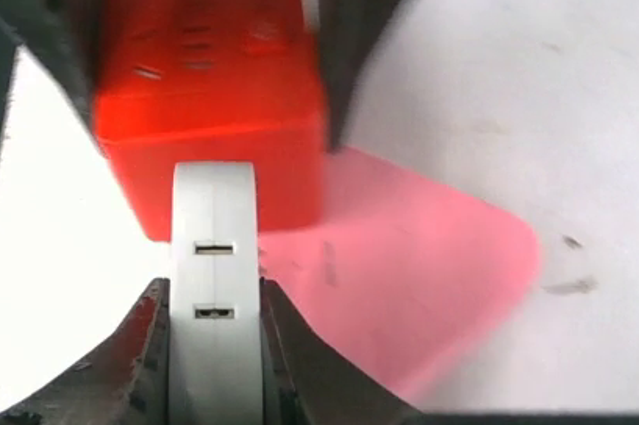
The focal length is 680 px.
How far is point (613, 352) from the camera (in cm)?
23.3
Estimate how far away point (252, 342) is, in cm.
10.5
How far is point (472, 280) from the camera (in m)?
0.204
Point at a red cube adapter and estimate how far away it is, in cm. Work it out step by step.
Pixel: (207, 91)
Opposite edges: (94, 112), (323, 92)
Span in the image = √((323 - 94)² + (112 - 92)²) = 230 px
Real span ≈ 5.9 cm
Distance from the camera = focal length × real span / span in the image = 680 × 5.9 / 230 = 17.4 cm
